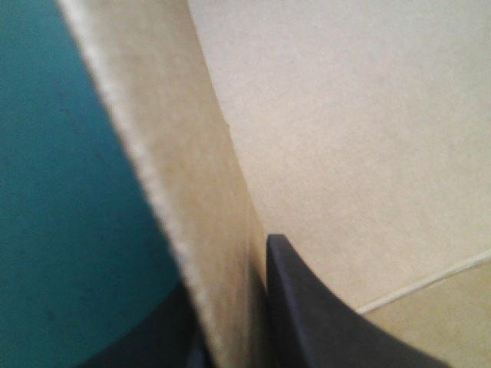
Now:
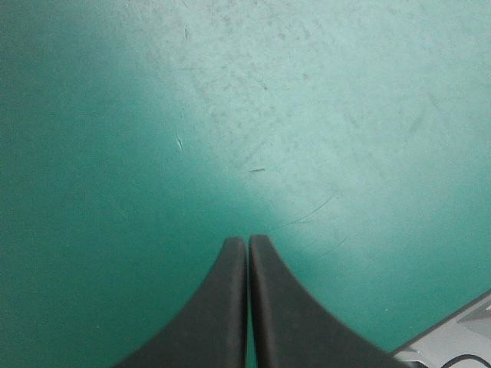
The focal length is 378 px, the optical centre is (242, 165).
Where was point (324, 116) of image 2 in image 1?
out of view
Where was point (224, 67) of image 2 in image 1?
out of view
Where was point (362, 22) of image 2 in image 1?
out of view
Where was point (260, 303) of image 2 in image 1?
on the gripper
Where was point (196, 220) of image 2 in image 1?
out of view
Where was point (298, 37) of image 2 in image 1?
out of view
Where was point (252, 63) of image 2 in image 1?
out of view
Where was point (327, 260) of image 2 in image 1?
out of view
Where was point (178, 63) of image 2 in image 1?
out of view
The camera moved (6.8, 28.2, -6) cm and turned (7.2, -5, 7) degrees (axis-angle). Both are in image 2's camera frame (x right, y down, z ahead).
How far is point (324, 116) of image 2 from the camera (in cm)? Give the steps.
In image 1: out of view, so can't triangulate
Depth by eye ≈ 22.9 cm
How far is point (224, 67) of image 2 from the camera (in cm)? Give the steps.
In image 1: out of view, so can't triangulate
Depth by eye ≈ 23.4 cm
